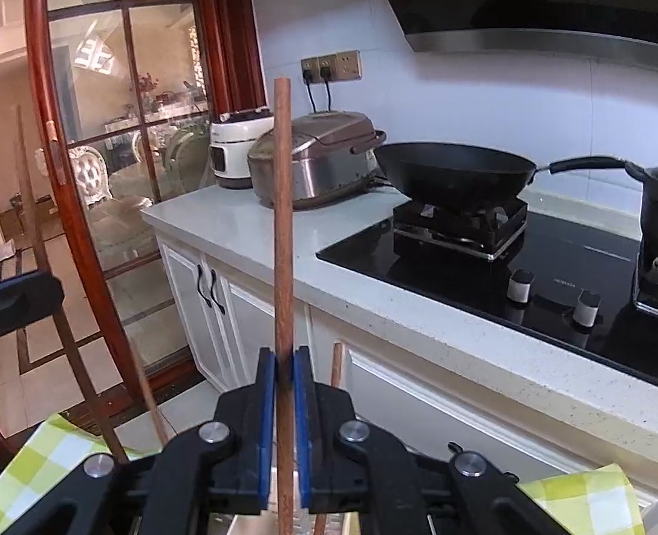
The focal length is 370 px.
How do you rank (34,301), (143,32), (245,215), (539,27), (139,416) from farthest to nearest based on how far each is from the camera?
(139,416)
(143,32)
(245,215)
(539,27)
(34,301)

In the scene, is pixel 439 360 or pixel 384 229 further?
pixel 384 229

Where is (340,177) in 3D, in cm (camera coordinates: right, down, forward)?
(3.0, -22.0, 89.4)

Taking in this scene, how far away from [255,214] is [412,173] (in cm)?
46.9

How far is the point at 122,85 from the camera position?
1062 mm

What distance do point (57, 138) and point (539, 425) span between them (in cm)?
138.3

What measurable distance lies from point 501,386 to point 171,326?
1435 millimetres

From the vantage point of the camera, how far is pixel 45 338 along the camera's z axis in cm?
181.3

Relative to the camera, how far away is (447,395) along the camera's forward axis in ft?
1.602

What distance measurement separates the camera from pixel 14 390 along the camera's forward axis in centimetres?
137.3

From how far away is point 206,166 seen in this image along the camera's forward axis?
143.3cm

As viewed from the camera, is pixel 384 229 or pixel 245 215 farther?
pixel 245 215

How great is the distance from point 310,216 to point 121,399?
1.206 meters

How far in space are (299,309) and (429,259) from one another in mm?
247

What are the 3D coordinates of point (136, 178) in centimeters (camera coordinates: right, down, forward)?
(-69.6, -33.2, 121.0)

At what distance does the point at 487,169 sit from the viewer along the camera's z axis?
26.99 inches

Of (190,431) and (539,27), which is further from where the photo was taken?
(539,27)

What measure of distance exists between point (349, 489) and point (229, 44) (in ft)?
5.088

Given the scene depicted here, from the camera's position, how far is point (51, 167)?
93.1cm

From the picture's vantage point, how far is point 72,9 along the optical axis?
80.6 centimetres

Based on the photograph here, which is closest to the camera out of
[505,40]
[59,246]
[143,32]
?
[505,40]

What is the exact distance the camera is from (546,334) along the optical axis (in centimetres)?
39.6

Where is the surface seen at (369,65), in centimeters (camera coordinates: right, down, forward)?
(13.5, -59.5, 98.5)
